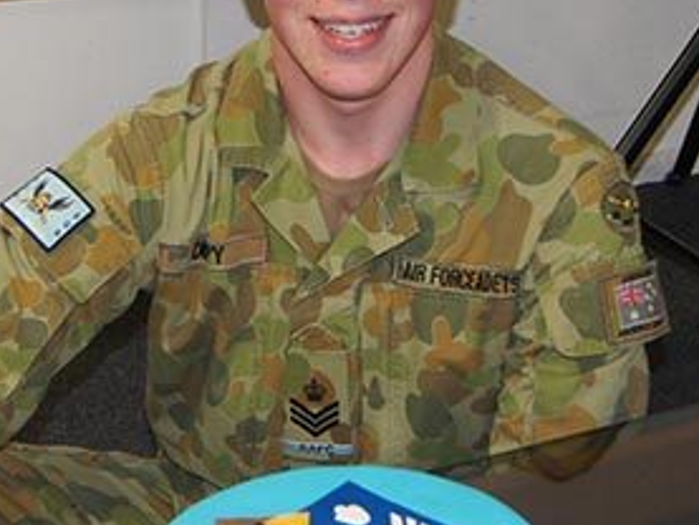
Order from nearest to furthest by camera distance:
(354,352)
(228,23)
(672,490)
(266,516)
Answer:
(266,516)
(672,490)
(354,352)
(228,23)

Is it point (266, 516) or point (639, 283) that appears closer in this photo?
point (266, 516)

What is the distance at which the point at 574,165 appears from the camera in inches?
66.8

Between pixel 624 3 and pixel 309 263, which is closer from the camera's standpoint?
pixel 309 263

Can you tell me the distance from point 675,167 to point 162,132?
144 cm

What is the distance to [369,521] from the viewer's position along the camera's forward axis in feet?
3.93

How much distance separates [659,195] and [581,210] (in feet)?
4.39

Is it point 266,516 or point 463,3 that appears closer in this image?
point 266,516

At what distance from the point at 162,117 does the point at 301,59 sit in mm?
147

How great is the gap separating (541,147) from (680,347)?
966 millimetres

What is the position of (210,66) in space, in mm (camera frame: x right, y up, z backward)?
(-112, 159, -1768)

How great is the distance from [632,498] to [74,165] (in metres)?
0.50

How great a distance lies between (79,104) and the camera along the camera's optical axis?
258cm

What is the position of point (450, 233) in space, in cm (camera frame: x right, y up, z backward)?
(8, 2, -171)

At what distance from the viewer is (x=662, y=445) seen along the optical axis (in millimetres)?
1528

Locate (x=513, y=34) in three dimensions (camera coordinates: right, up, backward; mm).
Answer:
(217, 302, -2846)

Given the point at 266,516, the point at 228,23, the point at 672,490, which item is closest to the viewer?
the point at 266,516

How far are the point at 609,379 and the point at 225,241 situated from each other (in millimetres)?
321

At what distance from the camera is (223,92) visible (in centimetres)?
172

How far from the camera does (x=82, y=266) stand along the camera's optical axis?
163 centimetres

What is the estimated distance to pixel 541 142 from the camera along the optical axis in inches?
67.3

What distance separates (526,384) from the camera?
5.56 feet

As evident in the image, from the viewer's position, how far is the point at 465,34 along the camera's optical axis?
110 inches
